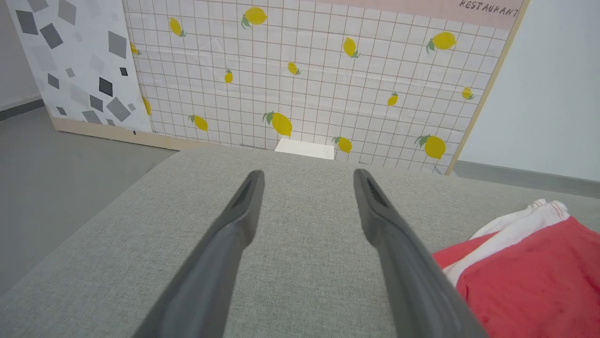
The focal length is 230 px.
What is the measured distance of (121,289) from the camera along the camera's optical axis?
18.5cm

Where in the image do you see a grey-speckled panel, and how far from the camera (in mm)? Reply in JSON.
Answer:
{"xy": [70, 61], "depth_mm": 873}

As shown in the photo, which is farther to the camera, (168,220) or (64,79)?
(64,79)

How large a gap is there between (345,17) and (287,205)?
2.155ft

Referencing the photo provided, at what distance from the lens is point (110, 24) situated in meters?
0.777

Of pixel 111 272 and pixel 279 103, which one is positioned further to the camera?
pixel 279 103

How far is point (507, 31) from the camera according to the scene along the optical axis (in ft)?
2.126

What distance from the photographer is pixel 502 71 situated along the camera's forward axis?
84.1 cm

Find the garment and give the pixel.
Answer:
(524, 277)

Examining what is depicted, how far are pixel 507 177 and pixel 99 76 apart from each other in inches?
73.12

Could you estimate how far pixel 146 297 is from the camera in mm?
181

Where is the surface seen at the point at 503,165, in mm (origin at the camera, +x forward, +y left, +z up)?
(1026, -949, -24)

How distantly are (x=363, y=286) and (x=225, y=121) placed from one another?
85.4cm

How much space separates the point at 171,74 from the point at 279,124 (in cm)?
44.5

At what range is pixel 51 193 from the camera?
76.5 centimetres

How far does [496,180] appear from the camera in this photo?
1.063 meters

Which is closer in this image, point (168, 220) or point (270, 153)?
point (168, 220)

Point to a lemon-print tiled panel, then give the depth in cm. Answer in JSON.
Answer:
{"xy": [309, 70], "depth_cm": 78.1}

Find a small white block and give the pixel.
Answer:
(304,149)

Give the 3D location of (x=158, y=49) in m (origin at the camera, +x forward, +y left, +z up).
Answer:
(0.808, 0.508, 0.397)

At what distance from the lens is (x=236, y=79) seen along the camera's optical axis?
0.830 m
